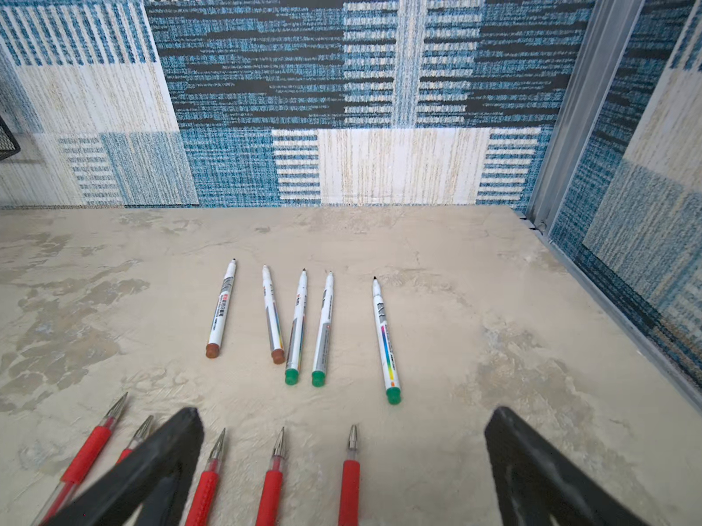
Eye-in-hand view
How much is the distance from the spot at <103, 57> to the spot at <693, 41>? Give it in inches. 26.2 in
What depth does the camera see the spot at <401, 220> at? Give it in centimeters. Roughly 44.3 cm.
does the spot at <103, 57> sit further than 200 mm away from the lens Yes
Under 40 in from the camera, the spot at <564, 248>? Yes
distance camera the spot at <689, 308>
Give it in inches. The depth is 10.7 in.
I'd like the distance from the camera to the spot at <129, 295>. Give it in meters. The spot at <129, 295> sits about 0.316 m away.
